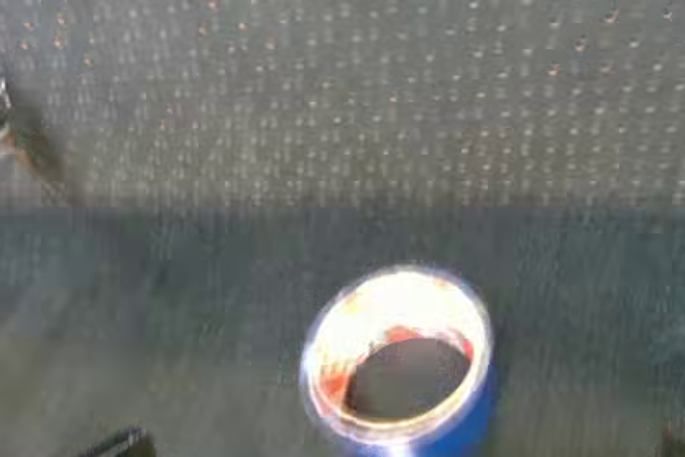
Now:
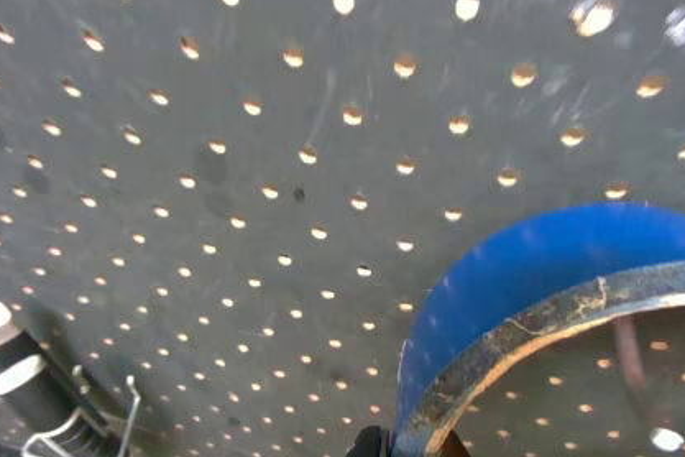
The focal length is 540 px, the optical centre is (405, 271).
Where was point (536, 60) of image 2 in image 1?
out of view
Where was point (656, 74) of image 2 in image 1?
out of view
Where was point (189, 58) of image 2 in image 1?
out of view
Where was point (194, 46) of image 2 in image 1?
out of view
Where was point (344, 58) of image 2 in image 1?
out of view
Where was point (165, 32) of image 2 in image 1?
out of view
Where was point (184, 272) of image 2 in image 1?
out of view
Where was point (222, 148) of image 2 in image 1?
out of view
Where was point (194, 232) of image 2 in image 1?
out of view
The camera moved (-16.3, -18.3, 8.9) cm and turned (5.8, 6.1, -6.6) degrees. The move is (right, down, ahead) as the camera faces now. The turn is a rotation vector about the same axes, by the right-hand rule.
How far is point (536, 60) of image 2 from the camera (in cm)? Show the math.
Same point in image 1: out of view, so can't triangulate
Estimated depth ≈ 11.8 cm
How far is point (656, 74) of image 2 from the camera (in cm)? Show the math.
Same point in image 1: out of view, so can't triangulate
Estimated depth ≈ 11.5 cm
